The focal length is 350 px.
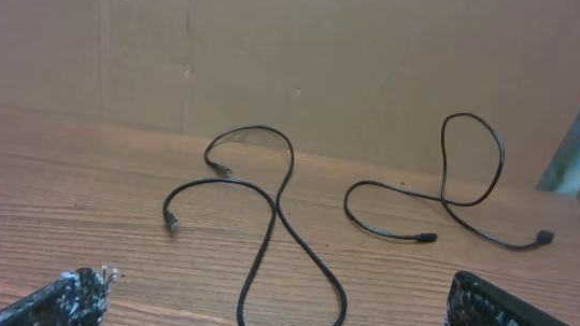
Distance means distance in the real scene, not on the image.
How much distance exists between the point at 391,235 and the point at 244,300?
21.5 centimetres

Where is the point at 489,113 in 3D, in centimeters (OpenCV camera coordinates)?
(34.0, -8.5, 60.2)

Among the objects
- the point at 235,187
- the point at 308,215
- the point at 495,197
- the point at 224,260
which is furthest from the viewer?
the point at 495,197

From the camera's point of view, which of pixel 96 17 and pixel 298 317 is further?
pixel 96 17

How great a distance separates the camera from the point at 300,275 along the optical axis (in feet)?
1.175

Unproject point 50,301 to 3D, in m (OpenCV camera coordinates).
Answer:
(-0.050, 0.029, 0.072)

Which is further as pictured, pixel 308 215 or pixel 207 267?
pixel 308 215

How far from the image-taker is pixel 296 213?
0.458 metres

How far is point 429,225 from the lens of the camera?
1.599ft

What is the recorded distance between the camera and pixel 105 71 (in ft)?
1.934

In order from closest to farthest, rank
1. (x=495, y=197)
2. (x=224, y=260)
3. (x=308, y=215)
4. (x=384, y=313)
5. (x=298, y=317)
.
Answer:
(x=298, y=317), (x=384, y=313), (x=224, y=260), (x=308, y=215), (x=495, y=197)

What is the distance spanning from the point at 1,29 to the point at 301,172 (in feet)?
1.821

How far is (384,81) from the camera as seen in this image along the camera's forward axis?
58.5cm

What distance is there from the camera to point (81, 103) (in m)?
0.614

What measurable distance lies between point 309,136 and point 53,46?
463mm

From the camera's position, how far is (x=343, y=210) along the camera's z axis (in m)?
0.485

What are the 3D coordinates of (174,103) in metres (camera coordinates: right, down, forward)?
(-0.204, -0.105, 0.610)

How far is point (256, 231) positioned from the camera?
412 millimetres

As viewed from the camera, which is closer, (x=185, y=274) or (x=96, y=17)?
(x=185, y=274)

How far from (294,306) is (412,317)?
0.373 feet

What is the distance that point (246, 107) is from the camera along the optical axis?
61.0 centimetres

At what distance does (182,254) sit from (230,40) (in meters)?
0.360

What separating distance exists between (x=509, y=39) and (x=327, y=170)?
35.1cm
